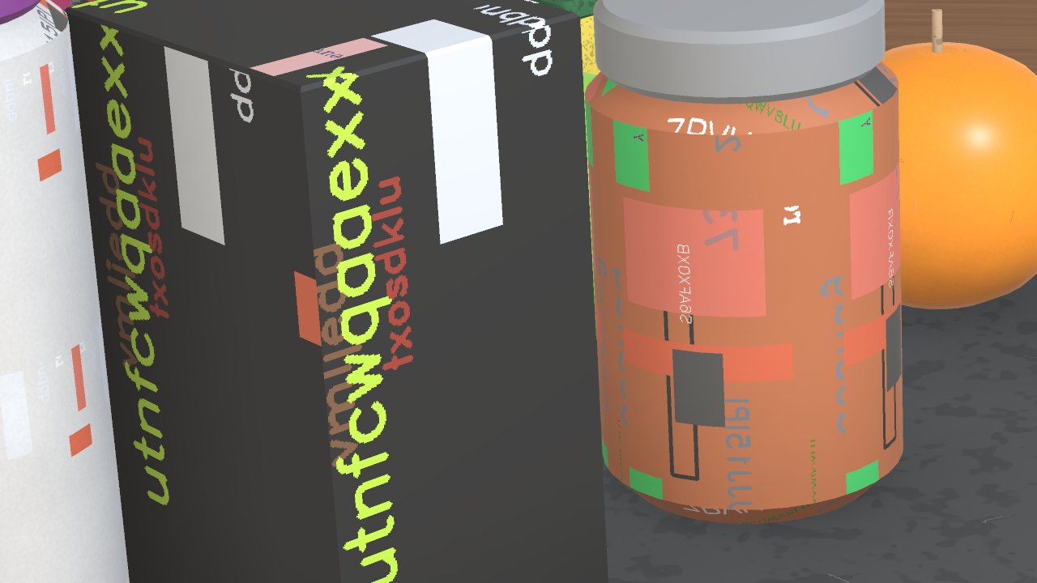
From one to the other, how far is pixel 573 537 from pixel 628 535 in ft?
0.18

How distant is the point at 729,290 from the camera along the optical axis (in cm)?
64.3

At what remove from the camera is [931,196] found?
0.74 meters

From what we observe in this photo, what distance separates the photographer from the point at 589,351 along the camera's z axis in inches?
23.79

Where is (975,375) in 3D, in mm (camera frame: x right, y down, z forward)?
(106, 19, 737)

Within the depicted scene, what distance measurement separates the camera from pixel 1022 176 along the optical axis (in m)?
0.74

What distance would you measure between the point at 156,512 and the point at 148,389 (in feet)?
0.09

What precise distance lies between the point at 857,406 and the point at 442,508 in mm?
110

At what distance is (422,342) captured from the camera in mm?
577

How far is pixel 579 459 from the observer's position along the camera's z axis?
609 millimetres

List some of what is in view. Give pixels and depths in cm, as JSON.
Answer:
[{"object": "jar", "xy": [746, 253], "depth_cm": 64.0}]

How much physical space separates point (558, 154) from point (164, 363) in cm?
8.8

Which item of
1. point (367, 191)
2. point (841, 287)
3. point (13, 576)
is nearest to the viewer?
point (367, 191)

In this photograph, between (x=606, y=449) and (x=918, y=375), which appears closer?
(x=606, y=449)

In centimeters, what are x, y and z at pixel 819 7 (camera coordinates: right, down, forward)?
(6.1, -5.7, 64.1)

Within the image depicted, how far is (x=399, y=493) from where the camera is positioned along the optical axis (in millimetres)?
583

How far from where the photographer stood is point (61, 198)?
23.11 inches

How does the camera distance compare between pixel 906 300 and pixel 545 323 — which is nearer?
pixel 545 323
